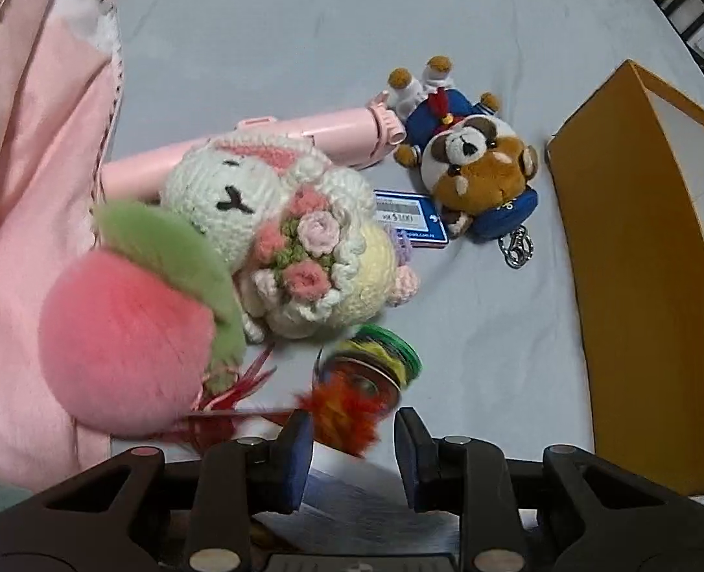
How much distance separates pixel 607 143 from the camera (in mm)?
279

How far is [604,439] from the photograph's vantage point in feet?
0.82

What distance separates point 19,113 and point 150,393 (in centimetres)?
16.3

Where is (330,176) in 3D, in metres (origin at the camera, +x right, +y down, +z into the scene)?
(-0.009, -0.047, 0.203)

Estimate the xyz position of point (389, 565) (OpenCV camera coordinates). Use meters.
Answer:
(0.005, 0.039, 0.058)

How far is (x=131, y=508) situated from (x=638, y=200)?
294mm

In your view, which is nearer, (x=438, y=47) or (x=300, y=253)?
(x=300, y=253)

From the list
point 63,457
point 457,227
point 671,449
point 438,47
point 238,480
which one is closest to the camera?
point 238,480

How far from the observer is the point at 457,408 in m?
0.24

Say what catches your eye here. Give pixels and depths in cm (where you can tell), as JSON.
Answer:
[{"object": "fluffy pink peach toy", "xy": [129, 340], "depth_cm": 14.5}, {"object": "feathers", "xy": [343, 411]}, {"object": "open orange box", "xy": [648, 275], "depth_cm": 23.8}, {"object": "grey bed sheet", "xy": [324, 2], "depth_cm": 35.1}, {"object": "crocheted white bunny", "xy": [279, 236], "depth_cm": 18.3}, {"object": "white tube", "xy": [356, 489]}]

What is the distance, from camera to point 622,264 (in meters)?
0.26

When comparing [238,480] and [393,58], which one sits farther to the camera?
[393,58]

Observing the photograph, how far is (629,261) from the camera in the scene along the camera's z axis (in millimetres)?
256

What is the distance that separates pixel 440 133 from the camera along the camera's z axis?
0.27 m

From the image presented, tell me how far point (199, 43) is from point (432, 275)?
0.720 feet

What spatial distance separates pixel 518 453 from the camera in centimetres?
24.2

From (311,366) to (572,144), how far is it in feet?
0.82

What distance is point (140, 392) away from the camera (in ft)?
0.49
